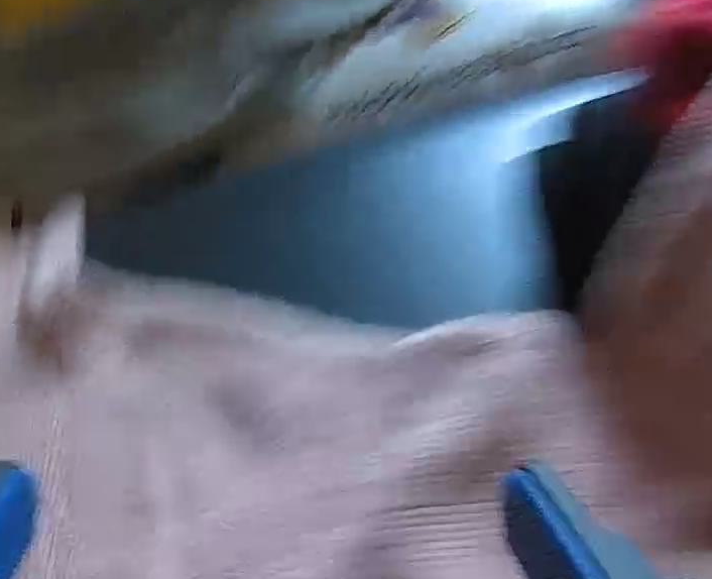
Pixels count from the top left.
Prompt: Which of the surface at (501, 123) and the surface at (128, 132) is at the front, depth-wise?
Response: the surface at (501, 123)

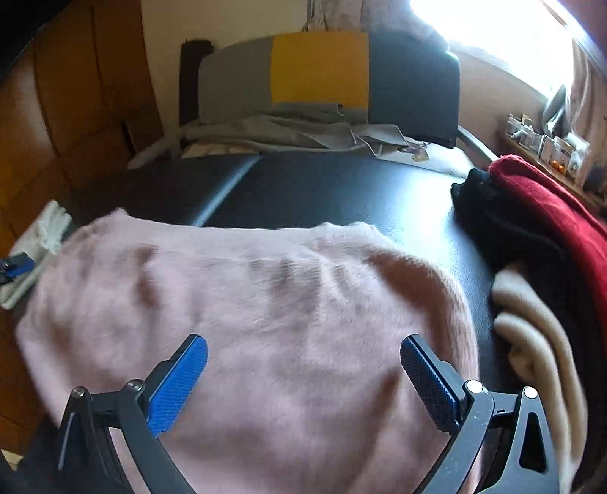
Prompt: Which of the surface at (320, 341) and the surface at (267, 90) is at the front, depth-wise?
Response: the surface at (320, 341)

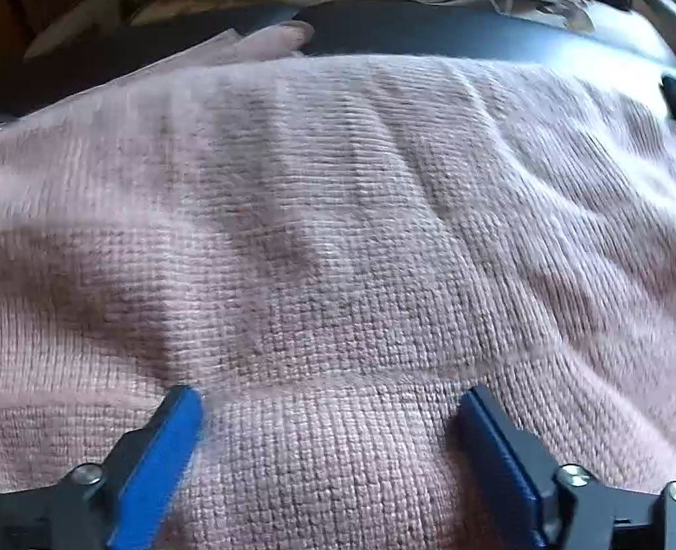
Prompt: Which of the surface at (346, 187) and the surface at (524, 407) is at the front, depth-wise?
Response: the surface at (524, 407)

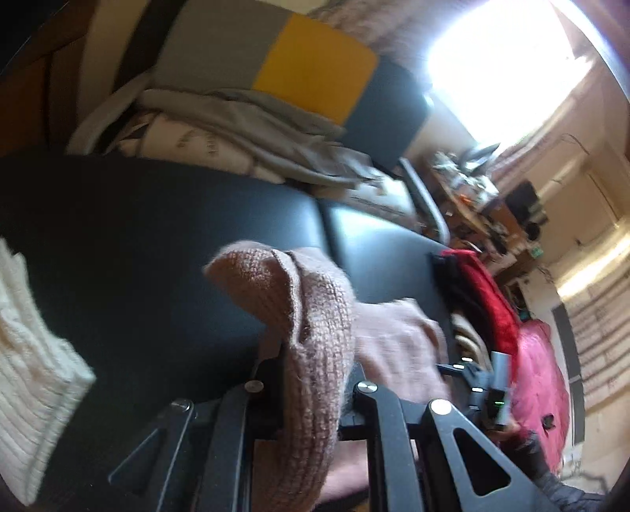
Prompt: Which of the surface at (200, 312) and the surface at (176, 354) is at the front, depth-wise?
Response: the surface at (176, 354)

